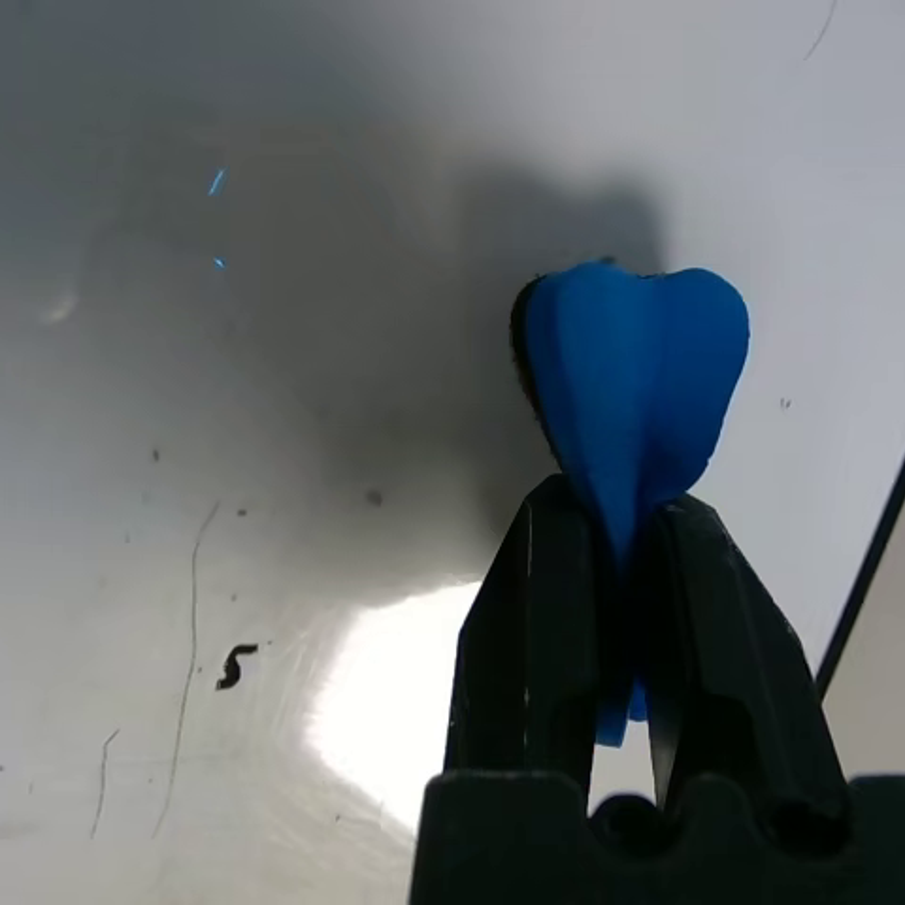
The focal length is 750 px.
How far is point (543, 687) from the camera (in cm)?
7.6
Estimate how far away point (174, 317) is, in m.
0.108
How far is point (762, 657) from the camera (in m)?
0.080
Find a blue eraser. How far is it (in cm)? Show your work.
Position in the image: (634, 368)
Endpoints: (635, 276), (635, 542)
Size in the image = 542 - 276 = 266 px
Actual size ~ 3.9 cm
Depth = focal length * actual size / size in the image = 750 * 3.9 / 266 = 11.0 cm
